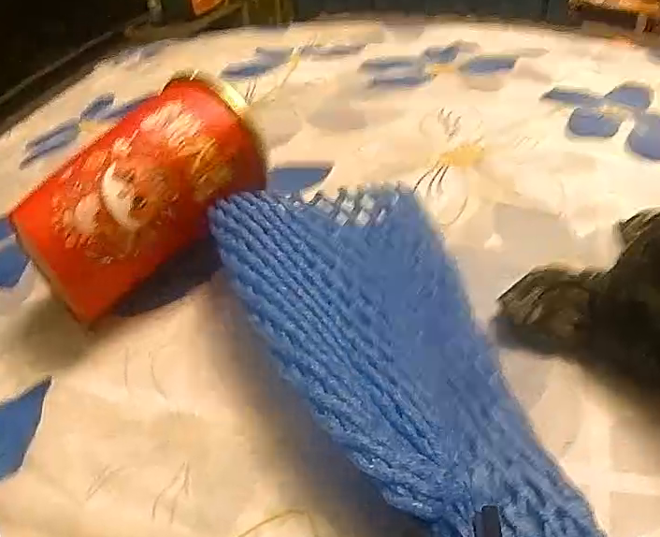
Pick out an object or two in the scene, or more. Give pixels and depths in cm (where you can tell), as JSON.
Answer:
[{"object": "blue foam net", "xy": [380, 377]}, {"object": "flowered sheet", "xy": [128, 452], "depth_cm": 14.6}, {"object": "red paper cup", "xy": [137, 209], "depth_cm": 17.2}]

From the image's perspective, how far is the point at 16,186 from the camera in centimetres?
31.3

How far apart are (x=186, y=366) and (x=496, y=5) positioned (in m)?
3.080

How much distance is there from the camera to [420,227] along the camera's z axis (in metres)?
0.175

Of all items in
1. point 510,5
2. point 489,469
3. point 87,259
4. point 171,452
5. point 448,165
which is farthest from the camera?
point 510,5

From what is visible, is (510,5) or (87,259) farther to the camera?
(510,5)

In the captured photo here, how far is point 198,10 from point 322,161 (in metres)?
1.807

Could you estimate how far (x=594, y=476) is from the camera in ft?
0.388

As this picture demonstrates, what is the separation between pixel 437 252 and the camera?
16.7 centimetres

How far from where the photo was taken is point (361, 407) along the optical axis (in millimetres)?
126

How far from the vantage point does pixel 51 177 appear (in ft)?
0.571

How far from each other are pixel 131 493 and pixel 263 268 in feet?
0.225

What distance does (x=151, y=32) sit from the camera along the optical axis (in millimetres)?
1750

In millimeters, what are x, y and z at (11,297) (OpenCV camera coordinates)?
(-135, 5, 217)

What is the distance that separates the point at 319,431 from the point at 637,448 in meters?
0.080

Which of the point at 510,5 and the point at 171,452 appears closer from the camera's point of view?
the point at 171,452

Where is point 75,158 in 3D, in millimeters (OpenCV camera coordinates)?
(-85, -39, 178)

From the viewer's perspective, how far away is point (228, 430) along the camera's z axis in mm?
147
